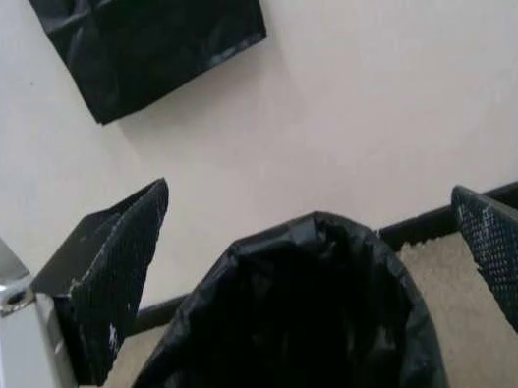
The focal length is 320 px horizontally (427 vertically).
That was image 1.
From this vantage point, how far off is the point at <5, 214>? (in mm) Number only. 699
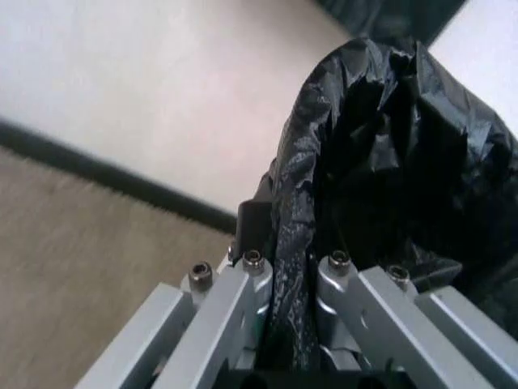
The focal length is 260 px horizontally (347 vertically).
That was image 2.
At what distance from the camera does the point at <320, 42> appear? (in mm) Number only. 334
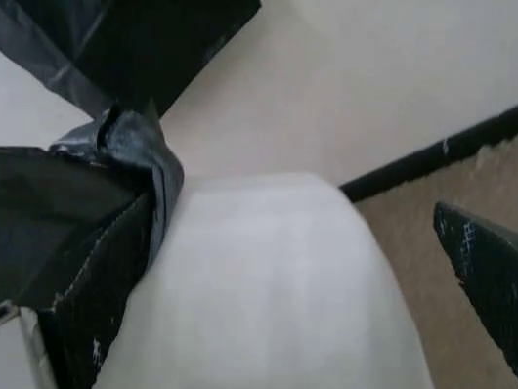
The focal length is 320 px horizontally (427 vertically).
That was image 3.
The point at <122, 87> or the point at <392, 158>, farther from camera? point at <392, 158>
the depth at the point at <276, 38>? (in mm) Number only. 429
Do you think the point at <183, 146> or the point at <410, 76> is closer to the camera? point at <410, 76>
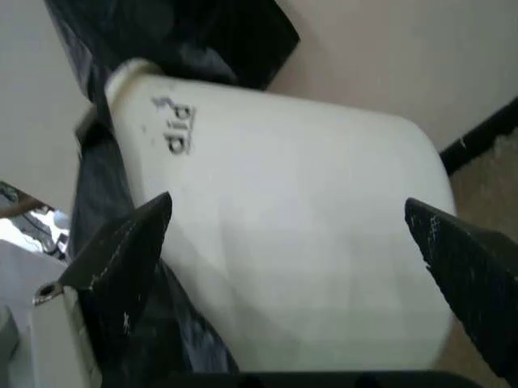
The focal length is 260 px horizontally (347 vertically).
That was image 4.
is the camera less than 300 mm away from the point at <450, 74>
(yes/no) no
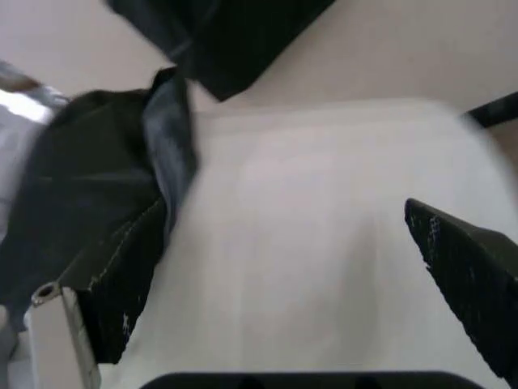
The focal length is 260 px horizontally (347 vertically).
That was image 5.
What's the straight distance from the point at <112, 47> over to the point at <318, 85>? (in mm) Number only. 432
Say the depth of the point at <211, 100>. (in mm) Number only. 618
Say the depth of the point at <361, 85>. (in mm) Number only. 524
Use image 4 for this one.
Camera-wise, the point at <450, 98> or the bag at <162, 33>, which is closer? bag at <162, 33>
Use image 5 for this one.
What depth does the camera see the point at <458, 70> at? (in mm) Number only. 467
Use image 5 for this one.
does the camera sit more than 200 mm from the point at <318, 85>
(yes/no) yes
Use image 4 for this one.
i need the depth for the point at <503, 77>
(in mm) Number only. 448
